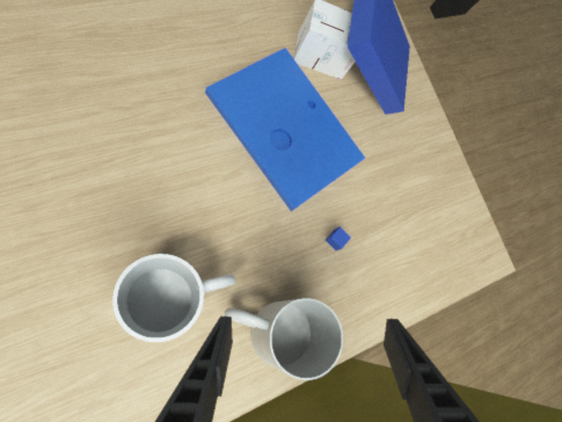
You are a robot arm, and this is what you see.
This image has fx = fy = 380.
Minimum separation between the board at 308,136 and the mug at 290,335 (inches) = 4.2 inches
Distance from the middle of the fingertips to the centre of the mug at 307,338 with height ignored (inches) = 2.8 inches
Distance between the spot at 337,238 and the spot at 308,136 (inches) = 5.3 inches
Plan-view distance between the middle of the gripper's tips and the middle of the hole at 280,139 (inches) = 8.8 inches
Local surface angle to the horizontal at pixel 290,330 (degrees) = 0 deg
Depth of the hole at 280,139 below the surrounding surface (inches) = 0.3 inches
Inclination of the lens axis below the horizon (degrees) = 68 deg
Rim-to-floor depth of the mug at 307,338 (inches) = 3.1 inches
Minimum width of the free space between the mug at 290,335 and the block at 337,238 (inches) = 3.3 inches
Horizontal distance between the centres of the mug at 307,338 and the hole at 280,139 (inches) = 9.0 inches
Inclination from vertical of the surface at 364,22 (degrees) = 41 deg
